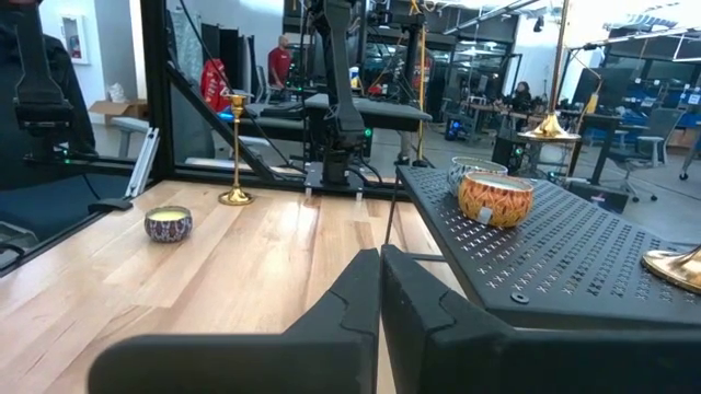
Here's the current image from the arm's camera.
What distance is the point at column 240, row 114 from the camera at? about 61.4 centimetres
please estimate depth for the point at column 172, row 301 about 37.9 centimetres
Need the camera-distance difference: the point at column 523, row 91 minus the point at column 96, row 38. about 83.3 centimetres
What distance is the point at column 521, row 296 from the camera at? about 20.3 centimetres
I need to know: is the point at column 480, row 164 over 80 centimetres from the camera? nope
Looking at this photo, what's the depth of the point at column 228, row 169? about 80.7 centimetres
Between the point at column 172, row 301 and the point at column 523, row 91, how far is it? about 424.0 centimetres
